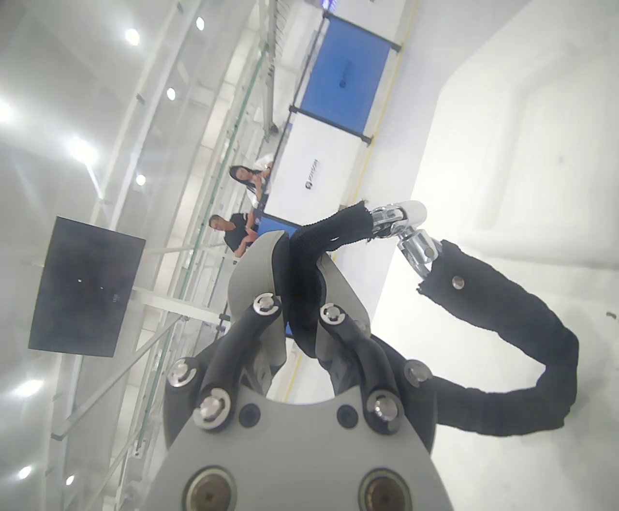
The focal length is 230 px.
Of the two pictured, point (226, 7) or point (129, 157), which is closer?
point (129, 157)

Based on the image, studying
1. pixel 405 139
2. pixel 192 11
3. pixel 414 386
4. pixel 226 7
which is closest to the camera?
pixel 414 386

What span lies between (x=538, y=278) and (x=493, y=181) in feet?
0.434

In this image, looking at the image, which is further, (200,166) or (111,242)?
(200,166)

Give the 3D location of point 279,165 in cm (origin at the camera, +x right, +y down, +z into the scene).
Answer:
(-26.3, -112.2, 288.5)

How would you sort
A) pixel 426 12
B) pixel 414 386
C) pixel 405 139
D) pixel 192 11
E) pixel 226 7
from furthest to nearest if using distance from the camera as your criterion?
pixel 226 7 → pixel 192 11 → pixel 426 12 → pixel 405 139 → pixel 414 386

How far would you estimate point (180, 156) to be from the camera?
4613mm

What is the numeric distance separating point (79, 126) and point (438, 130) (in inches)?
171.82

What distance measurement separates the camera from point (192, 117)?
4.588m

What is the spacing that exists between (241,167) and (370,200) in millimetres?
1641

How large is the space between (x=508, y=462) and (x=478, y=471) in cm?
4.0

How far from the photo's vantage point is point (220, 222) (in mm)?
2845

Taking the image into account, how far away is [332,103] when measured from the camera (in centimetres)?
274.6

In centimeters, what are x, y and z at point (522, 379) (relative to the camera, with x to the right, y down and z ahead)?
(22.7, 12.7, 22.0)

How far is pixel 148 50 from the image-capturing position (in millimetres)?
3359

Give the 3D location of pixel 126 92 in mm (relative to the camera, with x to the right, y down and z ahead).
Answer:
(-2675, -2514, 3345)

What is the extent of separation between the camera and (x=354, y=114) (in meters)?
2.833

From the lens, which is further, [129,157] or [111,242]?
[129,157]

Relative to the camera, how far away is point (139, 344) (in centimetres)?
420.9

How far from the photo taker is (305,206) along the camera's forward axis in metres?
3.051

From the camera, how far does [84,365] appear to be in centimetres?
357.3

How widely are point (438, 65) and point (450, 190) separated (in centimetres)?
238.5

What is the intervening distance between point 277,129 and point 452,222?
20.767 ft
